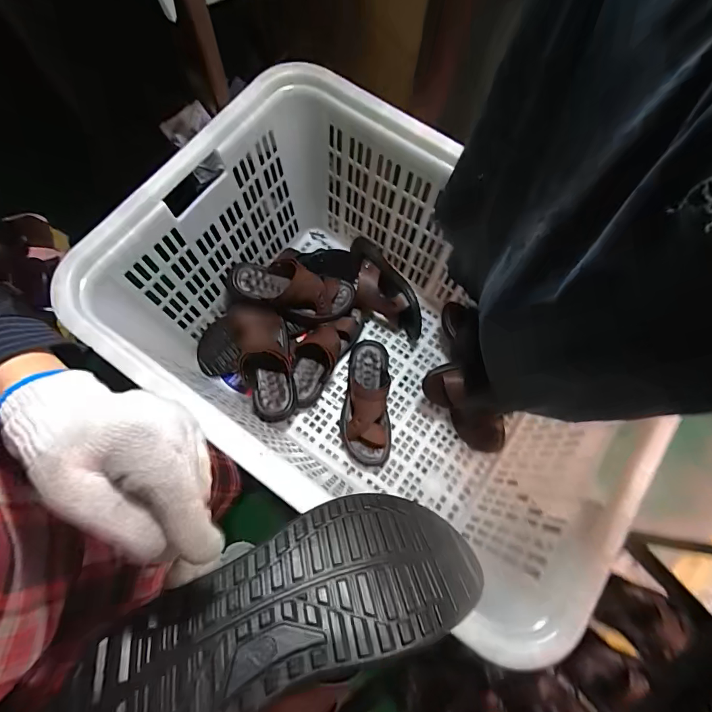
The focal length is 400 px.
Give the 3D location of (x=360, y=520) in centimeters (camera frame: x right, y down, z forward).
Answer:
(0.4, 13.2, 32.2)

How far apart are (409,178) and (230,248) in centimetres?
40.4

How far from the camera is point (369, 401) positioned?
85.7 centimetres

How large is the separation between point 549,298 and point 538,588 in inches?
14.93

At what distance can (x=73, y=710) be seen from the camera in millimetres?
268

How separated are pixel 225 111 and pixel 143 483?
66.5 centimetres

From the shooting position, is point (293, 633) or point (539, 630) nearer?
point (293, 633)

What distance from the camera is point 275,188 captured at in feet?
2.90

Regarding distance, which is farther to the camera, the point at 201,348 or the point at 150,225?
the point at 201,348

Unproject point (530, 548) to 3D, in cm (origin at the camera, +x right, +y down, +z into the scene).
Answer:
(25.9, 28.7, 59.4)

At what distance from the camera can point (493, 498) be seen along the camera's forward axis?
823 millimetres

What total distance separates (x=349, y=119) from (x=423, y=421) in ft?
2.10

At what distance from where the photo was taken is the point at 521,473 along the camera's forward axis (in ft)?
2.58

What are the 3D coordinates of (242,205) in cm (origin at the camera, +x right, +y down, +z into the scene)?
(-23.4, -31.1, 82.4)

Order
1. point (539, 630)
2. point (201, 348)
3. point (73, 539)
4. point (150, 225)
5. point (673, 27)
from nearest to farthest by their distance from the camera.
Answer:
point (673, 27), point (73, 539), point (539, 630), point (150, 225), point (201, 348)

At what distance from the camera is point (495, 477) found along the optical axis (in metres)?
0.86

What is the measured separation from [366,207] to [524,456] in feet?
2.08

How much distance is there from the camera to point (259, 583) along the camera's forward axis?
10.96 inches

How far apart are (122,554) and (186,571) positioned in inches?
4.53

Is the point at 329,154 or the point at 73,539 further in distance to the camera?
the point at 329,154

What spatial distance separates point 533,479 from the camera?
72.9 cm

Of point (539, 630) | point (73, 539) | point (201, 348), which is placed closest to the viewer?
point (73, 539)

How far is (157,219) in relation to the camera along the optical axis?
657 mm
